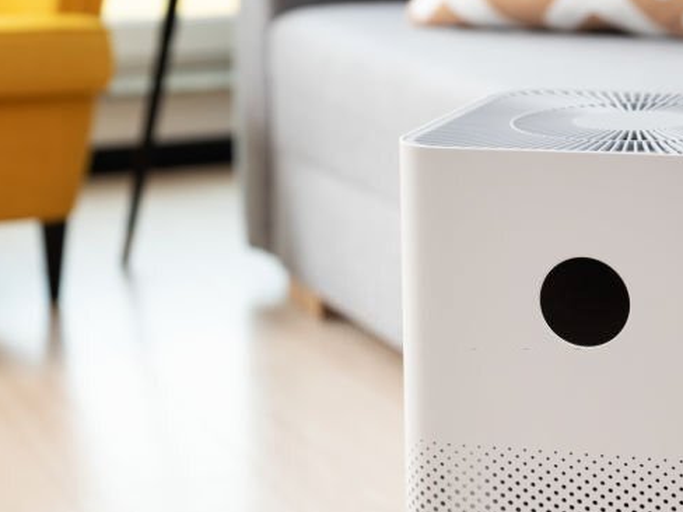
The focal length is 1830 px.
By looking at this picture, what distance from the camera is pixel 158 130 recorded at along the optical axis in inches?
154

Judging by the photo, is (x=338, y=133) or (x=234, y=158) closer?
(x=338, y=133)

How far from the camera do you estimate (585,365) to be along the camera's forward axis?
1.03 metres

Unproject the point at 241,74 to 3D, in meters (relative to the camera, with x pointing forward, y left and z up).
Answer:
(2.90, 0.16, 0.28)

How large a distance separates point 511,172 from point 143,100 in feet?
9.64

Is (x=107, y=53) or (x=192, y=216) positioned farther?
(x=192, y=216)

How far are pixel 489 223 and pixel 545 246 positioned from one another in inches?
1.4

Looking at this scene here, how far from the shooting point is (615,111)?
1.14 m

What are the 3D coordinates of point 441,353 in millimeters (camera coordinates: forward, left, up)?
(1069, -58, -57)

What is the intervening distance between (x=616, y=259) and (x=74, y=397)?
1.48m

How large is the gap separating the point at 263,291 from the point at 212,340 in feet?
0.94

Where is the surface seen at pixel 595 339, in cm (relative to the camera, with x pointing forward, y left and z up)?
(104, -14, -5)

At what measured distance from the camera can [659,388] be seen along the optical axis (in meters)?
1.01

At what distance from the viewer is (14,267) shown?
3.08m

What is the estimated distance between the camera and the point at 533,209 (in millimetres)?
1024

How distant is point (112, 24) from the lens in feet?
12.7

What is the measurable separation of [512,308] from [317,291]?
1.67m

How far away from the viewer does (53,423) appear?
2.29 m

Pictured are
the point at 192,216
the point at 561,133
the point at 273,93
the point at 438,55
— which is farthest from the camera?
the point at 192,216

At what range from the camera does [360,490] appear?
2028 millimetres

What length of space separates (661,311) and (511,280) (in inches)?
3.5

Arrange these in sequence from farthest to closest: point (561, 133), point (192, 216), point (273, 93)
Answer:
point (192, 216), point (273, 93), point (561, 133)

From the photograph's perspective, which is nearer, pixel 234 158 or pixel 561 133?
pixel 561 133
